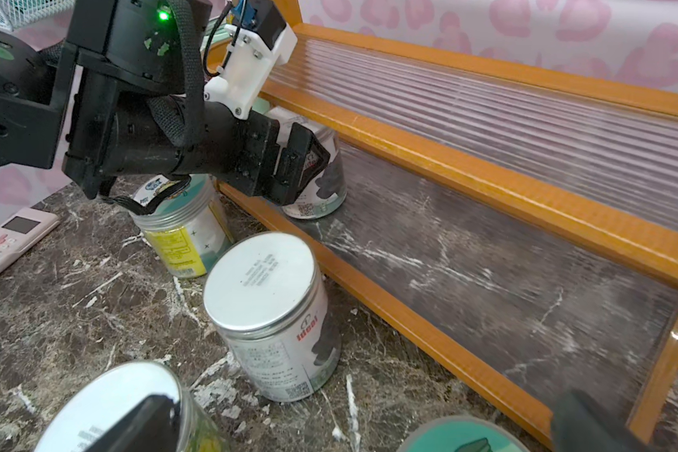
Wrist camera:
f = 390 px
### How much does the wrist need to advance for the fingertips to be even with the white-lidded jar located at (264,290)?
Approximately 6.2 in.

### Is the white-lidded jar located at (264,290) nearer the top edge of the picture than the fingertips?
Yes.

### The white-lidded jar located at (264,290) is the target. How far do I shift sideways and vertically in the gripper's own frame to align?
2.7 in to the left; 3.7 in down.

